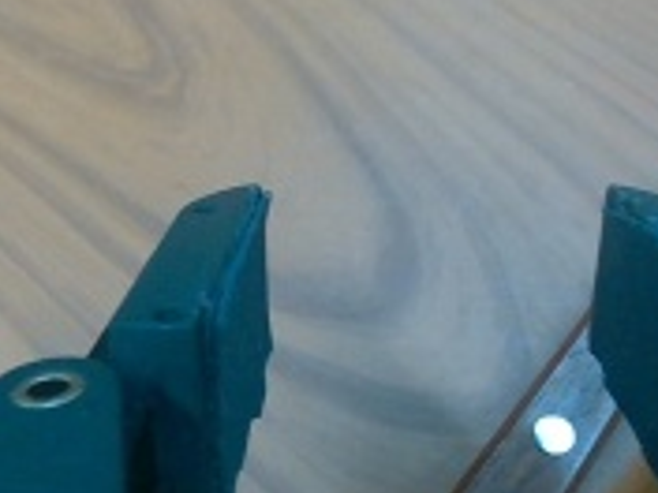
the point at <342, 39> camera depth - 7 in
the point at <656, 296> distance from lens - 3 in
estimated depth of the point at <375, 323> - 6 in
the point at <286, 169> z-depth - 6 in
